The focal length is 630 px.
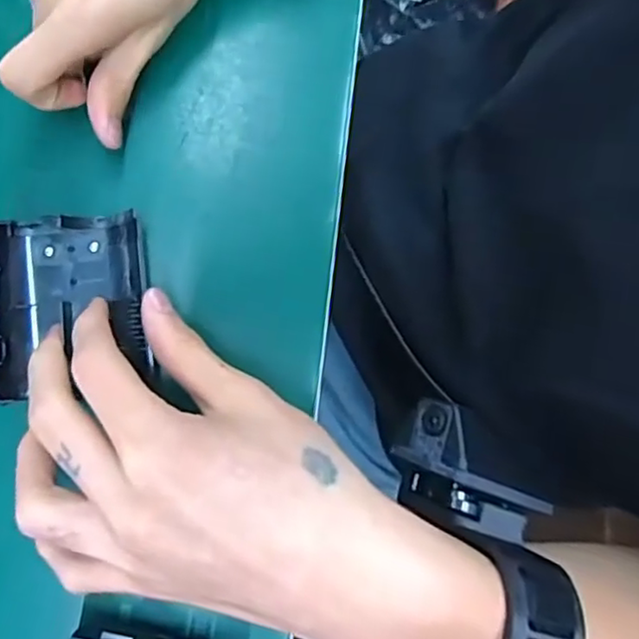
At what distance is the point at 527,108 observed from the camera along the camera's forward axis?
12.95 inches

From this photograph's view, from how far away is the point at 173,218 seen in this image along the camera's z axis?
29.8 cm

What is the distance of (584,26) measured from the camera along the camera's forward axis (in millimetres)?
292

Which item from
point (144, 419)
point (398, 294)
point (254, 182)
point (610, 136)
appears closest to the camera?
point (144, 419)

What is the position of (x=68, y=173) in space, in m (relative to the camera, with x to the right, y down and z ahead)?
(-0.125, -0.072, 0.290)

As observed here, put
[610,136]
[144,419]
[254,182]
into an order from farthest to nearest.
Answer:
1. [254,182]
2. [610,136]
3. [144,419]

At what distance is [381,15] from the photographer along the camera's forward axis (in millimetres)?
1019

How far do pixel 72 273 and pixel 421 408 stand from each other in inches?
6.26

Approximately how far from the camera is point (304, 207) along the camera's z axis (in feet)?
1.062

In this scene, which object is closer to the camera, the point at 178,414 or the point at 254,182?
the point at 178,414

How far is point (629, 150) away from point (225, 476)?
0.197 meters

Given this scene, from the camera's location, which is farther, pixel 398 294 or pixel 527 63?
pixel 398 294

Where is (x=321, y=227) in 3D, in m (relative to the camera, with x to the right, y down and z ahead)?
(-0.001, -0.049, 0.329)

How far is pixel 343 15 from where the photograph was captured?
318mm

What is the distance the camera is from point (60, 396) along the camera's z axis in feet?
0.761

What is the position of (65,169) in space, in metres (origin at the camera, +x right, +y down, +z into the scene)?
(-0.126, -0.074, 0.289)

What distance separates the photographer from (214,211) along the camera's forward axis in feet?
0.998

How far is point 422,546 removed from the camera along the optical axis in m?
0.238

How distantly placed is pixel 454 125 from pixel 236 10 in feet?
0.520

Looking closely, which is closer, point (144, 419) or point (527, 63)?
point (144, 419)

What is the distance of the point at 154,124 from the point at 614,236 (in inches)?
8.02

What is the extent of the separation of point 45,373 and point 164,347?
1.89 inches

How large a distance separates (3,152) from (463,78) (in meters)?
0.279
